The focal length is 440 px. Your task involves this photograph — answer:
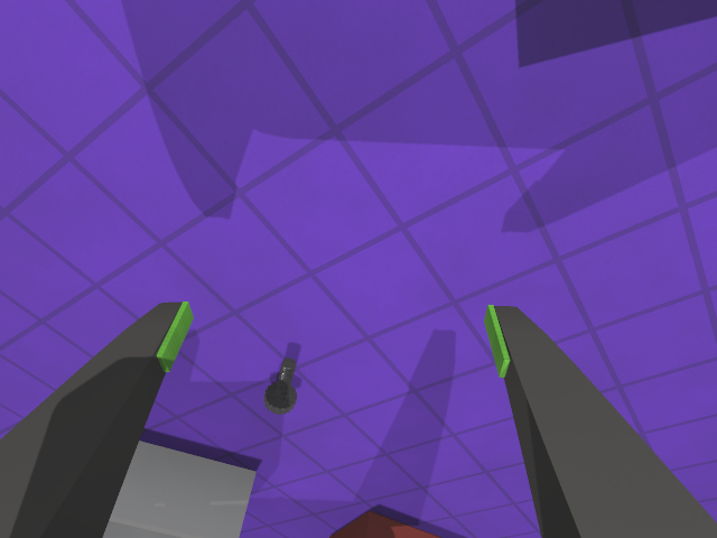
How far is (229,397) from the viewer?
0.212 metres

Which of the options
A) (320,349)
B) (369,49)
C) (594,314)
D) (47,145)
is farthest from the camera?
(320,349)

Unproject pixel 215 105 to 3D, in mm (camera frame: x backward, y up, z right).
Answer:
(-128, 47, -41)

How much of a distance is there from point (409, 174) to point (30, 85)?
0.114 meters

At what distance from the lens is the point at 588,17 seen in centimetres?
10.8

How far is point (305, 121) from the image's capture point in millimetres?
129

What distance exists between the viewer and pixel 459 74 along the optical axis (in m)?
0.118

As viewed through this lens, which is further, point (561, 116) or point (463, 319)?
point (463, 319)

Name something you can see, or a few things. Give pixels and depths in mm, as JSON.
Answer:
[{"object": "tray", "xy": [179, 497], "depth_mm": 228}, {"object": "bolt", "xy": [281, 393], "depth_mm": 191}]

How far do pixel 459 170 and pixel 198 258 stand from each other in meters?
0.097

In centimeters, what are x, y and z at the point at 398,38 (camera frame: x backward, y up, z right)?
(-11.4, 6.0, 1.0)

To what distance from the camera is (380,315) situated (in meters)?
0.173

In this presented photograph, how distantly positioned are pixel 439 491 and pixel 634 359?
134 mm

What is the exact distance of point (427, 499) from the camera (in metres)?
0.258

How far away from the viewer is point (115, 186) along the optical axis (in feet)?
0.479

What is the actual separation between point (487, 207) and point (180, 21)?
4.02 inches

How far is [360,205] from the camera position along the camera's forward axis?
0.144 metres

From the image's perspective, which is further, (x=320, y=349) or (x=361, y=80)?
(x=320, y=349)
